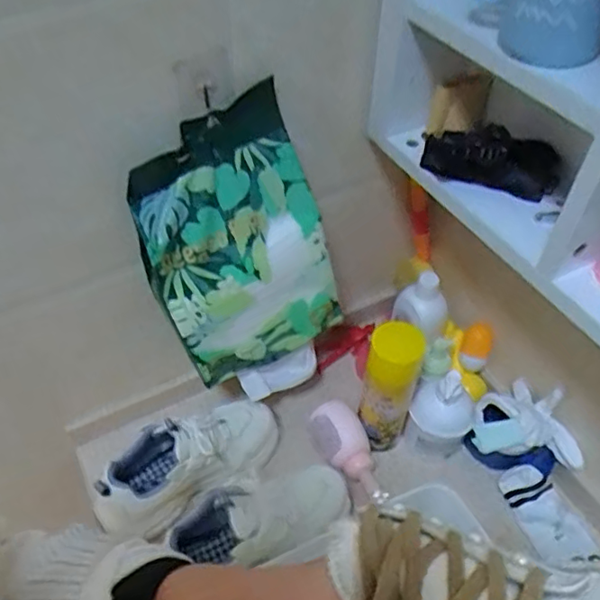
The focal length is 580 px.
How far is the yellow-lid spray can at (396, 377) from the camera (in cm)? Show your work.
Edge pixels: (402, 321), (374, 450)
Actual size ≈ 17.1 cm
Size in pixels = √((402 - 374)² + (450 - 321)²) = 132 px
Depth = focal length · actual size / size in pixels = 580 · 17.1 / 132 = 75.1 cm
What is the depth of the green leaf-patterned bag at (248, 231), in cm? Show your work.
Edge pixels: (190, 118), (275, 361)
Actual size ≈ 29.4 cm
Size in pixels = √((275 - 190)² + (361 - 118)²) = 257 px
Depth = focal length · actual size / size in pixels = 580 · 29.4 / 257 = 66.4 cm
